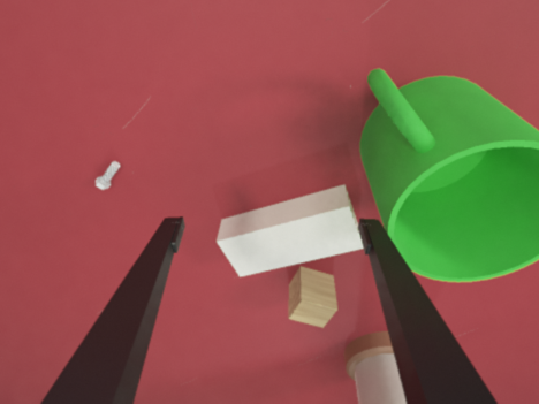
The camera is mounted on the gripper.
The lateral move that lines the hand up with the mug is 5.4 inches to the right.
Only counting the approach direction, the block @ column 312, row 297 is forward of the fingertip plane by 2.2 inches.
Among the bolt and the block @ column 290, row 231, the end effector's fingertips are closer to the block.
The surface at column 190, row 374 lies roughly 15.4 inches from the fingertips.
